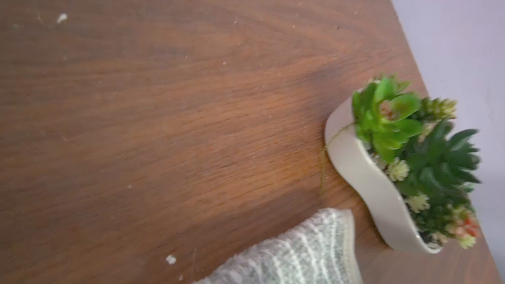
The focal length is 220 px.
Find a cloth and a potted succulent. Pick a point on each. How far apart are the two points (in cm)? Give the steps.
Cloth: at (300, 266), depth ≈ 14.6 cm
Potted succulent: at (408, 165), depth ≈ 17.7 cm
Difference across the image ≈ 10.8 cm
Depth difference = 17.7 − 14.6 = 3.1 cm
Distance = √(difference across the image² + depth difference²) = √(10.8² + 3.1²) = 11.2 cm
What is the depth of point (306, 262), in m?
0.15
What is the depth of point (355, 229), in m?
0.22
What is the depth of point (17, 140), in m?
0.10
